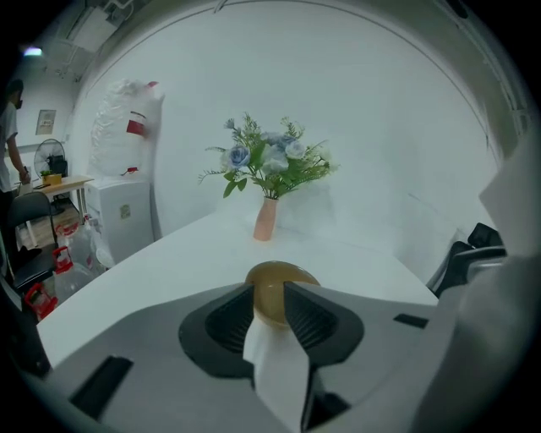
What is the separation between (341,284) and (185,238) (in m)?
0.406

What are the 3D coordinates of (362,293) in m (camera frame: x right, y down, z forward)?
(0.217, 0.179, 0.234)

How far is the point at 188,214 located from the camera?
556mm

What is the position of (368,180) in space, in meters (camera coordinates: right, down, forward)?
(0.396, -0.149, 0.423)

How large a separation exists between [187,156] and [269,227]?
485mm

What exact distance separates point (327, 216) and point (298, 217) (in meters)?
0.117

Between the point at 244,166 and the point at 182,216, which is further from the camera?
the point at 182,216

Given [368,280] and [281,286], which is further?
[368,280]

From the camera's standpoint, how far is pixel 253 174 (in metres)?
0.275

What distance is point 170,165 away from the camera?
1.643ft

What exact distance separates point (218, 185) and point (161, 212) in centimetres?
40.7

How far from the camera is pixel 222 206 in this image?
524mm

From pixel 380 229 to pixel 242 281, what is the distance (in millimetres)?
610

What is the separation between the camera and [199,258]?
0.249m

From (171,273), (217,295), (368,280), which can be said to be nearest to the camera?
(217,295)

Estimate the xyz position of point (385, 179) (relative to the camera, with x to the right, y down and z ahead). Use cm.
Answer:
(47.8, -15.8, 41.0)

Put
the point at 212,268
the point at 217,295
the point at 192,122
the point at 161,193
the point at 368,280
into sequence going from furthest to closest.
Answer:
the point at 161,193 → the point at 192,122 → the point at 368,280 → the point at 212,268 → the point at 217,295

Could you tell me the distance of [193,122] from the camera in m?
0.435

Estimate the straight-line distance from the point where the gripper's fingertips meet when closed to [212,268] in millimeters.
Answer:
179

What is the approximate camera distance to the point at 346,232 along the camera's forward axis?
495mm

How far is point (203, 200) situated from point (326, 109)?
24.66 inches

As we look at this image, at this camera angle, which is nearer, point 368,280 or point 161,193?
point 368,280

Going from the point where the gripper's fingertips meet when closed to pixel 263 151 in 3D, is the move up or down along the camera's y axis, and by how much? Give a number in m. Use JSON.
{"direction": "up", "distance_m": 0.184}

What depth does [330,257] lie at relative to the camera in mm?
372

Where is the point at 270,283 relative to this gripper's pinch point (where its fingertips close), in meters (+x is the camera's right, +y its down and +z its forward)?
(-0.006, 0.061, 0.096)

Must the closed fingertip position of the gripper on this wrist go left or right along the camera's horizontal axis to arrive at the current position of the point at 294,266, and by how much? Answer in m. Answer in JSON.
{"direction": "right", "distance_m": 0.036}

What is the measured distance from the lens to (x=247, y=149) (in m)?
0.196
